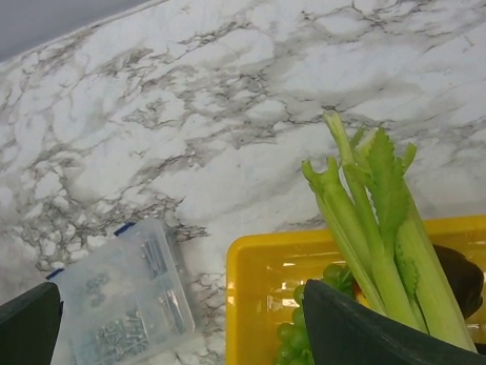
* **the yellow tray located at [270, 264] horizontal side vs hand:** right
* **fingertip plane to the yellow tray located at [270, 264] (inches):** 5.8
